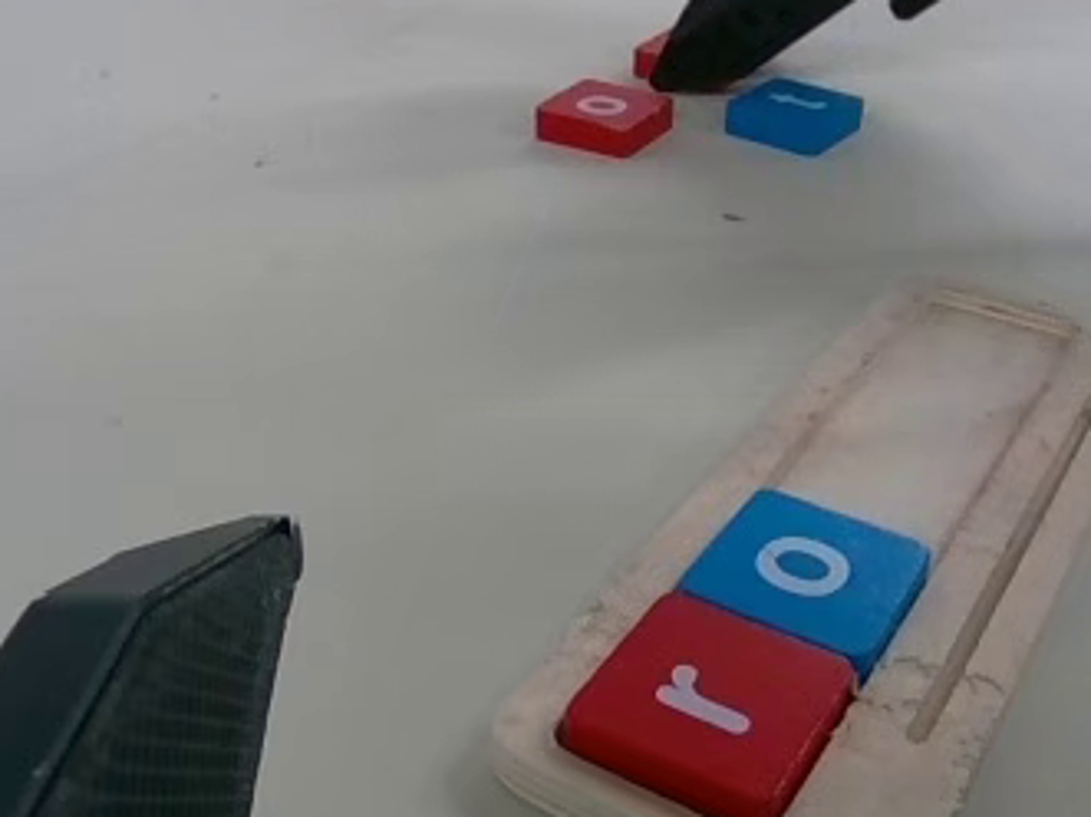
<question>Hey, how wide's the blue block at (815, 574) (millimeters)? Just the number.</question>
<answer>30</answer>
